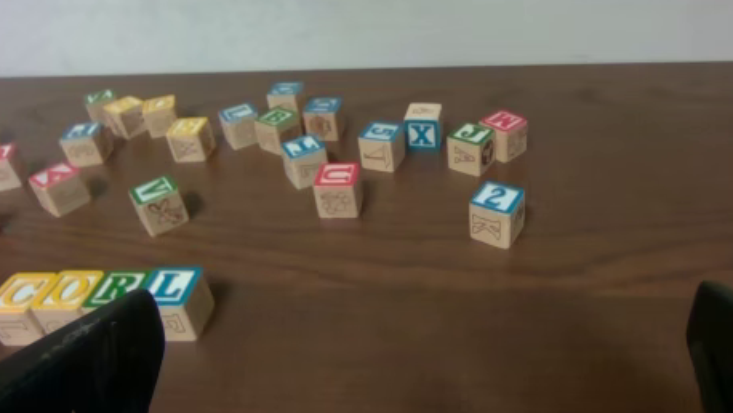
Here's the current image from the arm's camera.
[request] I need to line up with the cropped cube at 380,141. How far sideways in centimetres?
[reply] 3.1 cm to the left.
[request] Tell me how far into the scene the cropped cube at 380,141 sits, measured from the camera. (in centimetres)
[reply] Around 42.5 cm.
